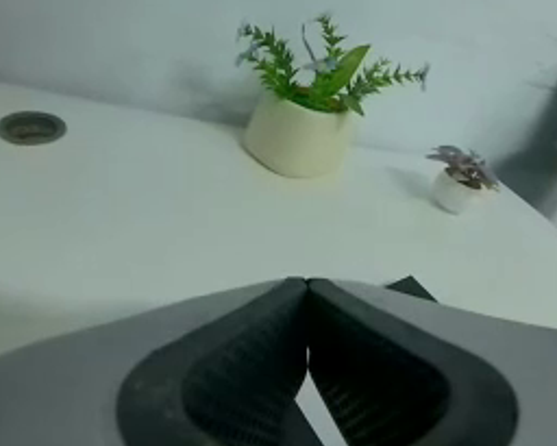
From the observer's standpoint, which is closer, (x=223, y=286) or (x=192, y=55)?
(x=223, y=286)

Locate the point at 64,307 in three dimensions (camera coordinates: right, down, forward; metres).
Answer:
(-0.119, 0.053, 0.176)

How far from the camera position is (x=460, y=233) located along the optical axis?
0.358 meters

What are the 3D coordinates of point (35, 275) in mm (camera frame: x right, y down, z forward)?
(-144, 39, 183)

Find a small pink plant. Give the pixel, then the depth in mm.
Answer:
(462,172), 356 mm

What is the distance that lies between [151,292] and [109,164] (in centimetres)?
13.9

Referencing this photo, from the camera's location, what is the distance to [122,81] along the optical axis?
352 mm

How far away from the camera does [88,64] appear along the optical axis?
327 mm

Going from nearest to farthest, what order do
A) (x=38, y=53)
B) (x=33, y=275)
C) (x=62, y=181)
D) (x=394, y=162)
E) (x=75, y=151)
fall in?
(x=33, y=275)
(x=62, y=181)
(x=75, y=151)
(x=38, y=53)
(x=394, y=162)

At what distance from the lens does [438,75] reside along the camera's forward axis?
0.454 m

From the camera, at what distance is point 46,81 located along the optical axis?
0.327 m

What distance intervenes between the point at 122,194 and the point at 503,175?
78.4 centimetres

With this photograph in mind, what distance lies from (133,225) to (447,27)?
0.497 m

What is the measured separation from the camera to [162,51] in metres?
0.339

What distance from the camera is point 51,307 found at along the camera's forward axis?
0.568ft

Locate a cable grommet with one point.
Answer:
(33,129)

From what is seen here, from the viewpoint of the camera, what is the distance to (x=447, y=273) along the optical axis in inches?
11.64

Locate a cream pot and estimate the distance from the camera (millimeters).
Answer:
(305, 118), 316 millimeters

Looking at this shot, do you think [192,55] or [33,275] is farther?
[192,55]

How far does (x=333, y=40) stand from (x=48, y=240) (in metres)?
0.318
